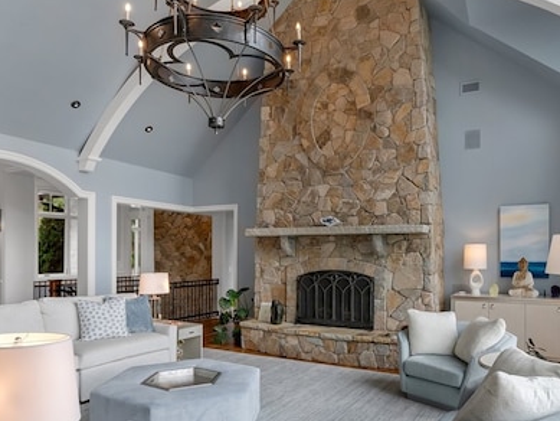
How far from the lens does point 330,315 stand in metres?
6.46

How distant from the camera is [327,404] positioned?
4.18 meters

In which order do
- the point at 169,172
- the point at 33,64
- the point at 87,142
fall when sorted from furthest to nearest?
the point at 169,172 → the point at 87,142 → the point at 33,64

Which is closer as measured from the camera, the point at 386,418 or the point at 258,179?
the point at 386,418

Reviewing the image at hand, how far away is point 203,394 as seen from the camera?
327 cm

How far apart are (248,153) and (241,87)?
4.68 metres

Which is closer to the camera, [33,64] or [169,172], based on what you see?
[33,64]

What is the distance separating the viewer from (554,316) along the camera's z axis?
16.6ft

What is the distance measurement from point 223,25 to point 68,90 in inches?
154

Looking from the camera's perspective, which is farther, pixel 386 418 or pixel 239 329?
pixel 239 329

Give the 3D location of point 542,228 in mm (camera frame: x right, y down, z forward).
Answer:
(3365, 235, 5648)

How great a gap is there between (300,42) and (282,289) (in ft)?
14.8

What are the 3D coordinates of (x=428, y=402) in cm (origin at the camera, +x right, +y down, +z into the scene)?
(140, 181, 408)

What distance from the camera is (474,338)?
4.00 metres

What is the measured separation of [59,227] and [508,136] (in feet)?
26.6

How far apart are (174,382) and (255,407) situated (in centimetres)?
69

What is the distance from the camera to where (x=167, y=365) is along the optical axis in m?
3.95

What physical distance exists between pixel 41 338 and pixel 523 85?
620cm

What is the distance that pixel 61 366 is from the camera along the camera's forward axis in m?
1.44

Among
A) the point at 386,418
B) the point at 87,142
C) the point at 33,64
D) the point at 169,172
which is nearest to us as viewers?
the point at 386,418

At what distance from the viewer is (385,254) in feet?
19.7

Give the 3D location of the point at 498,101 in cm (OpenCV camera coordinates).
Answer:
(293, -144, 604)

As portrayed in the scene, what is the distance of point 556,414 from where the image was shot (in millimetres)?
2034
